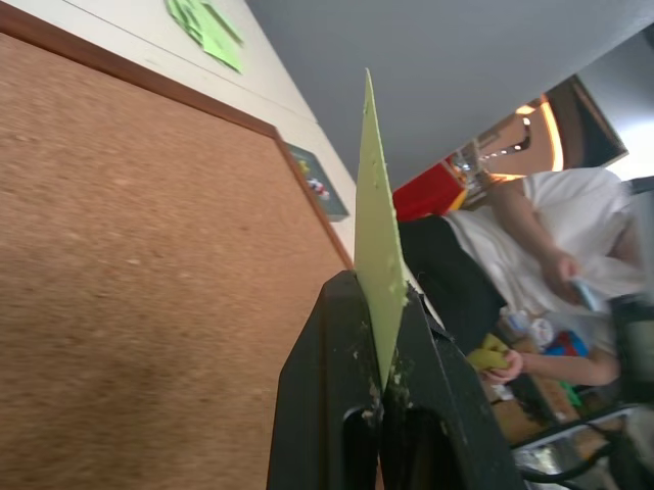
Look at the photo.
closest to lens, point 14,203 or point 129,132: point 14,203
straight-line distance point 14,203 to point 77,165: 3.6cm
point 8,217 range from camera: 12.4cm
more remote of point 61,390 and point 105,78: point 105,78
